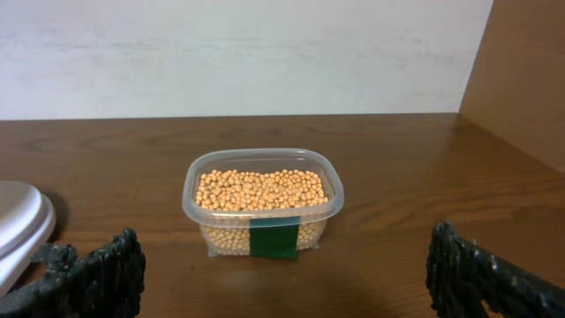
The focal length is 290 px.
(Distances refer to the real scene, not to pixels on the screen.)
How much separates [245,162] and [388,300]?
0.207 metres

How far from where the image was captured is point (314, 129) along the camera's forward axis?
58.1cm

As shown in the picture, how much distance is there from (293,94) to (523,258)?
1.489 feet

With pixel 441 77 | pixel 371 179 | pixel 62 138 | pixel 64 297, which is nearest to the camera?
pixel 64 297

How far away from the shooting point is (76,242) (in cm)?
31.0

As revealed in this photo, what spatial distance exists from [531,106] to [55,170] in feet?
2.701

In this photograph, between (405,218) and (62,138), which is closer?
(405,218)

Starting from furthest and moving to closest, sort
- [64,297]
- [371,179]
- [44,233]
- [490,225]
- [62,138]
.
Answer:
[62,138] → [371,179] → [490,225] → [44,233] → [64,297]

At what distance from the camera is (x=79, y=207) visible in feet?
1.178

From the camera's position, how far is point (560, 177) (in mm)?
466

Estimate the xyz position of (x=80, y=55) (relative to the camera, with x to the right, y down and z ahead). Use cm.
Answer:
(-35.5, -18.3, 50.6)

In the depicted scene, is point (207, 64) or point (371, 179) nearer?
point (371, 179)

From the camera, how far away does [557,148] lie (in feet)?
1.620

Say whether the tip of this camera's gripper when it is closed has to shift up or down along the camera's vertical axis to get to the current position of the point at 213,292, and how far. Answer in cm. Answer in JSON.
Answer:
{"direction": "down", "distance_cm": 9.1}

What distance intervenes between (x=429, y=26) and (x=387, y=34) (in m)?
0.092

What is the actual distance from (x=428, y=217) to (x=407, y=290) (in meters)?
0.128

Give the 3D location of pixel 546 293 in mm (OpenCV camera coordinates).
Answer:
(51, 26, 55)

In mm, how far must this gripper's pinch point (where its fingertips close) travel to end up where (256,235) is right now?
183

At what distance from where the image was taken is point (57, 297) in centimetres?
6.4

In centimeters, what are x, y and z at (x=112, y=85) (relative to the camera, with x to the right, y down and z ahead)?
(-31.8, -13.7, 54.1)

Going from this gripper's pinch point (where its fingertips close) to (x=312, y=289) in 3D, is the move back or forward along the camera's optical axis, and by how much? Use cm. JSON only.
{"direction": "forward", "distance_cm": 17.7}

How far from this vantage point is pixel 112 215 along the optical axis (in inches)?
13.62

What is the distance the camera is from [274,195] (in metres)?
0.301

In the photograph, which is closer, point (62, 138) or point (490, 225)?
point (490, 225)

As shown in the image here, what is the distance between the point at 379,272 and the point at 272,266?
110 mm

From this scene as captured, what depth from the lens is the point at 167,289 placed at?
0.265 meters

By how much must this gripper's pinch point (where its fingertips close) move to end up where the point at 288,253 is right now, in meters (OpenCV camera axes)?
(0.009, 0.064, 0.200)
